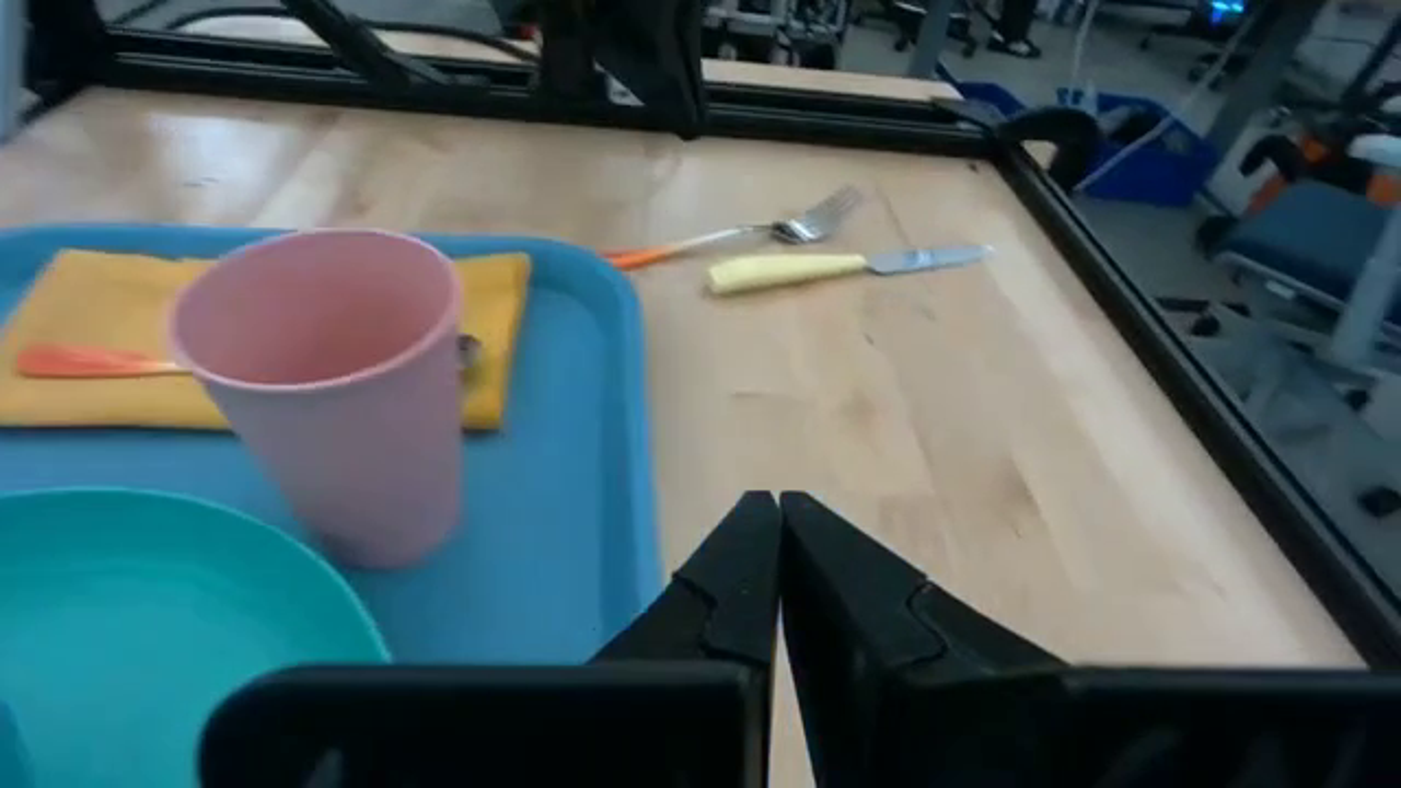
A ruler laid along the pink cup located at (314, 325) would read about 10.6cm.
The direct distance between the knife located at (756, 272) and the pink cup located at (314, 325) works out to 25.7cm.
